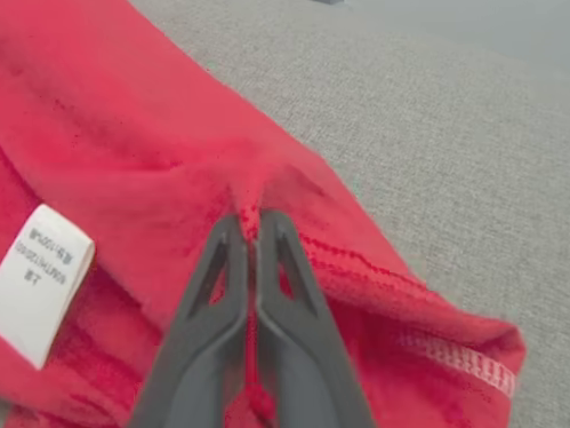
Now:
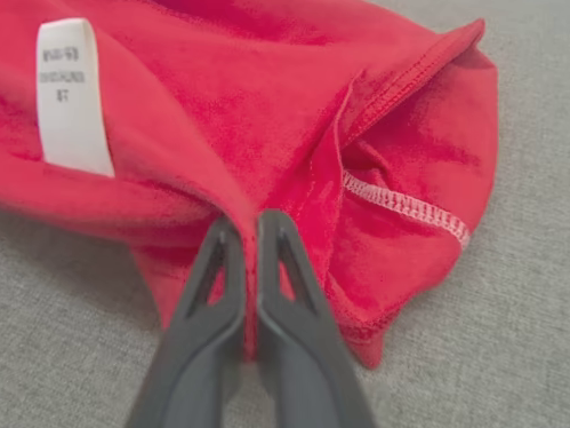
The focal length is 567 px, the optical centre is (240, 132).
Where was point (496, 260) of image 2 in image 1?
out of view
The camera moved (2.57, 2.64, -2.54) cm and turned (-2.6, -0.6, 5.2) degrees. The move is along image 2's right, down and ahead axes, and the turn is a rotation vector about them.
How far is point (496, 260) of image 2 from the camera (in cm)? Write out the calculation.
Same point in image 1: out of view, so can't triangulate
Estimated depth ≈ 18.1 cm
